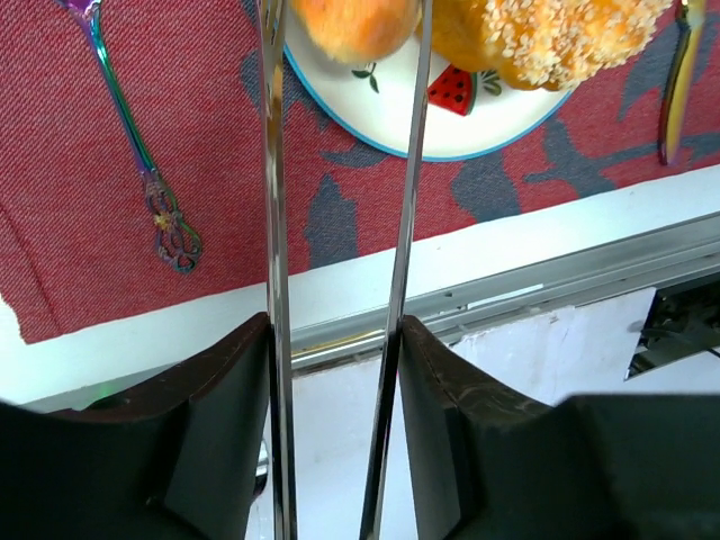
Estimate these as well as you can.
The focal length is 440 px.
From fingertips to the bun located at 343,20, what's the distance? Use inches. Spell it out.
five inches
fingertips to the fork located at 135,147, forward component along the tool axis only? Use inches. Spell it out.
four inches
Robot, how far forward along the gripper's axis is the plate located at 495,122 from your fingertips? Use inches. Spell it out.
six inches
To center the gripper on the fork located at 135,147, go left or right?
left
